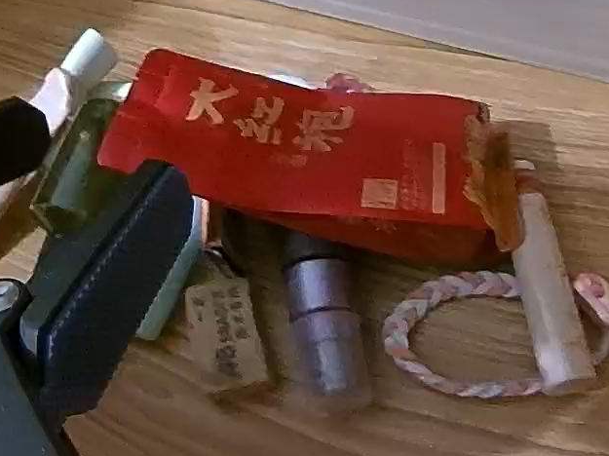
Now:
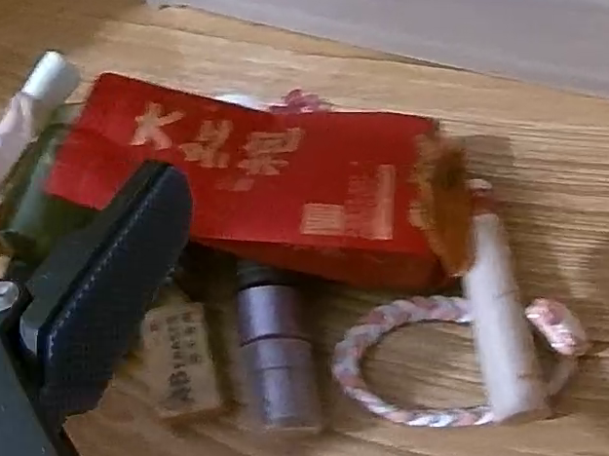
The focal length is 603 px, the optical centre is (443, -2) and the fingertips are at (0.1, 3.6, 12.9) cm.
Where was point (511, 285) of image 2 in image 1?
[557, 261]
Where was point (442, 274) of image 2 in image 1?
[493, 248]
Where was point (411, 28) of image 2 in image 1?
[447, 18]
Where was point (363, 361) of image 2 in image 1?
[412, 335]
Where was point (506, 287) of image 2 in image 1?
[552, 263]
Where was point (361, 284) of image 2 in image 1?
[410, 258]
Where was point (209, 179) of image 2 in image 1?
[264, 154]
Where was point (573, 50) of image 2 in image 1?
[606, 43]
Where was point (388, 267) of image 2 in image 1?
[439, 241]
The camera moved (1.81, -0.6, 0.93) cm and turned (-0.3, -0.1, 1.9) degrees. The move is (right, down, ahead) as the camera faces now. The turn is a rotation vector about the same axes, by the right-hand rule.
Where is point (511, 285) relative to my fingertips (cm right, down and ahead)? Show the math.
In image 1: (557, 261)
Lens distortion: too large to triangulate
Depth ≈ 16.1 cm
Right of the camera ≈ 2.0 cm
Down from the camera ≈ 8.4 cm
From the fingertips = (right, down, depth) − fingertips = (2.0, 8.4, 16.1) − (0.1, 3.6, 12.9) = (1.9, 4.8, 3.2) cm
Between the fingers? no
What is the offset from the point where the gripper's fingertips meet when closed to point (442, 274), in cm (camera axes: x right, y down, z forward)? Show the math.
In image 1: (493, 248)
Lens distortion: noticeable, but triangulation still works here
With the camera's turn undone = (493, 248) rotated by (0.3, 0.1, -1.9) degrees = (502, 243)
Disparity in x = 502 − 442 = 60 px
Pixels from centre = 502 − 443 = 59 px
Depth = (focal length × move right − pixels from centre × move ahead) / disparity = (603 × 1.81 − 59 × 0.93) / 60 = (1091.43 − 54.87) / 60 = 1036.56 / 60 = 17.3 cm
Right of the camera ≈ 0.0 cm
Down from the camera ≈ 8.6 cm
From the fingertips = (right, down, depth) − fingertips = (0.0, 8.6, 17.3) − (0.1, 3.6, 12.9) = (-0.1, 5.0, 4.4) cm
Between the fingers? no
